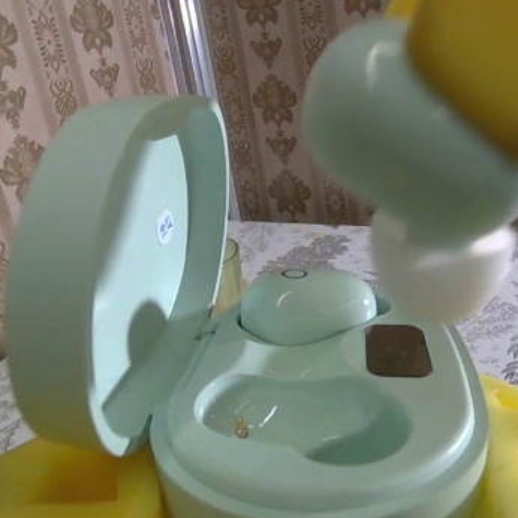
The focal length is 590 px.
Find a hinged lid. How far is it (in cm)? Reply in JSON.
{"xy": [90, 325], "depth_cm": 5.0}
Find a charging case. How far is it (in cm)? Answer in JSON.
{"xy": [339, 445], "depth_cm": 6.6}
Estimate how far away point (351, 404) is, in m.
0.07
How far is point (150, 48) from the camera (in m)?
0.77
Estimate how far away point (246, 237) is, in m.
0.77
